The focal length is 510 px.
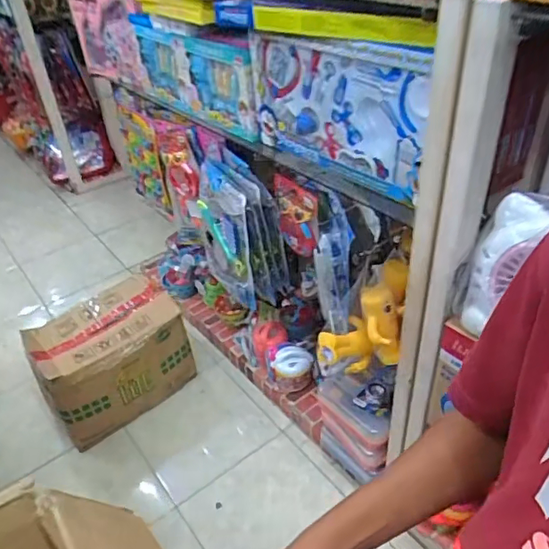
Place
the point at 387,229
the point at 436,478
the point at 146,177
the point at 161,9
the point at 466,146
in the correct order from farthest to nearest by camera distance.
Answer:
1. the point at 146,177
2. the point at 161,9
3. the point at 387,229
4. the point at 466,146
5. the point at 436,478

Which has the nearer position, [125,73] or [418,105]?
[418,105]

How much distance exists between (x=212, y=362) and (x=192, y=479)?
455 millimetres

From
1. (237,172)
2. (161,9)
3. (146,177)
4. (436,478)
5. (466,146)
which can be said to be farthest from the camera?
(146,177)

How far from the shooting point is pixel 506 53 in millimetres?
634

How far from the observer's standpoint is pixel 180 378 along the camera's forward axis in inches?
71.31

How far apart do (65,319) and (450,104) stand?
141.9 cm

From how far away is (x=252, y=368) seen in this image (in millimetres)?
1855

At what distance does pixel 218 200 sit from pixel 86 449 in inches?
36.57

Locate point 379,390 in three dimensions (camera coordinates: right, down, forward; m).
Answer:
(0.286, 0.318, 1.390)

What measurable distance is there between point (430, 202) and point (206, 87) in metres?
0.803

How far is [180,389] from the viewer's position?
71.84 inches

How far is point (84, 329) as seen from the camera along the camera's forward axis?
1.716 metres

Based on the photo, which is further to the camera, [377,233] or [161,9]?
[161,9]

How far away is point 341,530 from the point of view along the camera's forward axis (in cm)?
41.4

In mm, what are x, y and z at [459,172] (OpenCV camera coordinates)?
(268, -148, 737)

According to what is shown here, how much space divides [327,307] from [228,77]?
0.625m

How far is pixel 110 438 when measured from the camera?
66.87 inches

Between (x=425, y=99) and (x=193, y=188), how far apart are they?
3.295 feet

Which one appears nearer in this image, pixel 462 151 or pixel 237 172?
pixel 462 151

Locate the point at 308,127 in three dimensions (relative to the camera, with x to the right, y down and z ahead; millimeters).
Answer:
(73, -312, 1077)

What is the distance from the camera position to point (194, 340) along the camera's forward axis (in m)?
1.993

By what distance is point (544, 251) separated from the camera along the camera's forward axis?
0.289 m
